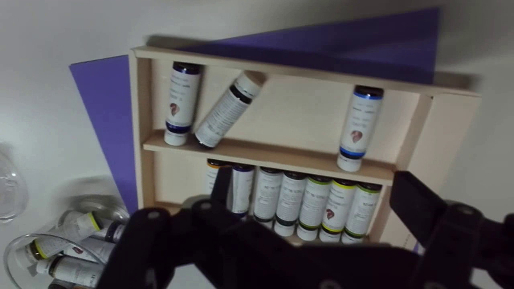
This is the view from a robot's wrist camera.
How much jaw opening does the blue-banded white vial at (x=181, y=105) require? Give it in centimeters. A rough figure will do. Close to 2 centimeters.
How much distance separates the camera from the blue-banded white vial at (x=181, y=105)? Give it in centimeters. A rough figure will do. Maybe 26 centimeters.
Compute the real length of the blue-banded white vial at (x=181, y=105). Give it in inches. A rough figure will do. About 3 inches, I think.
